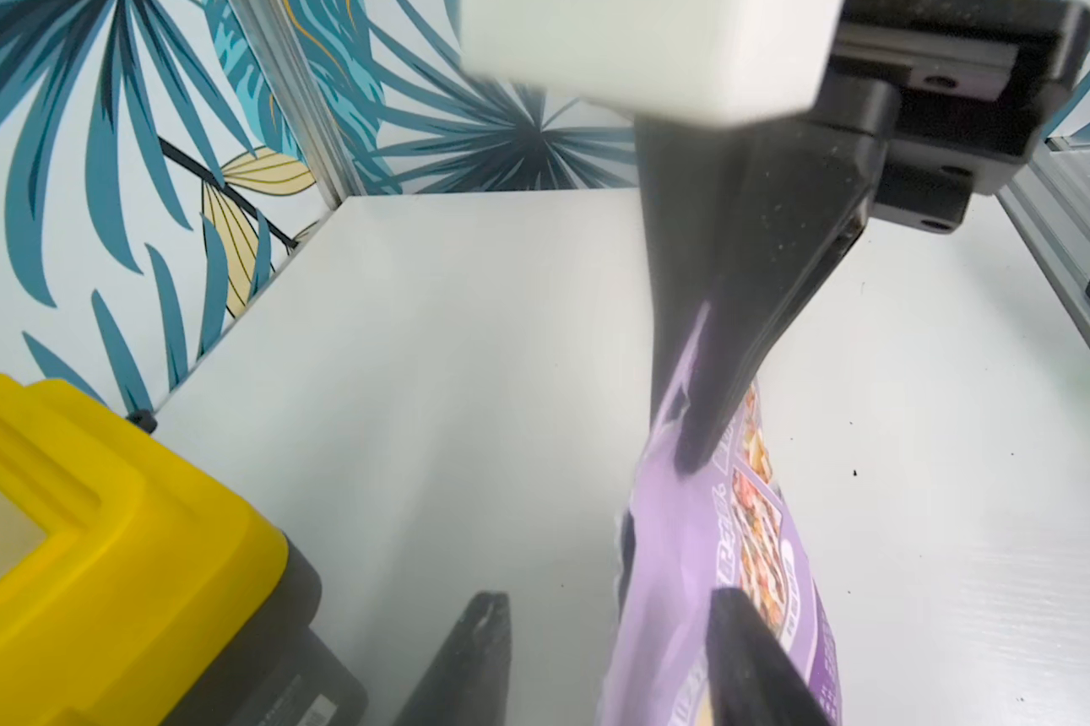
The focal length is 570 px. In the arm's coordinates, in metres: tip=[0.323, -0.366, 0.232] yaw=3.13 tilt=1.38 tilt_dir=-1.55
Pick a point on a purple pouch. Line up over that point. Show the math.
Purple pouch: pixel (739, 516)
Spot straight below the gripper: (614, 637)
Offset right in the picture ~ 0.030 m
Offset up in the picture ~ 0.041 m
Picture right, in the arm's axes = (cos(yaw), sin(yaw)) = (cos(3.13), sin(3.13)) = (-1.000, 0.012)
Picture up, in the arm's axes = (-sin(yaw), cos(yaw)) = (-0.012, -1.000)
Move = offset right * picture right + offset up * picture up = 0.030 * (-1.000, 0.012) + 0.041 * (-0.012, -1.000) = (-0.030, -0.041) m
Target = tip + move = (0.323, -0.366) + (-0.030, -0.041) = (0.293, -0.407) m
Length of the move = sqrt((-0.030)**2 + (-0.041)**2) = 0.051 m
Lined up already (within 0.02 m)? 0.051 >= 0.02, so no
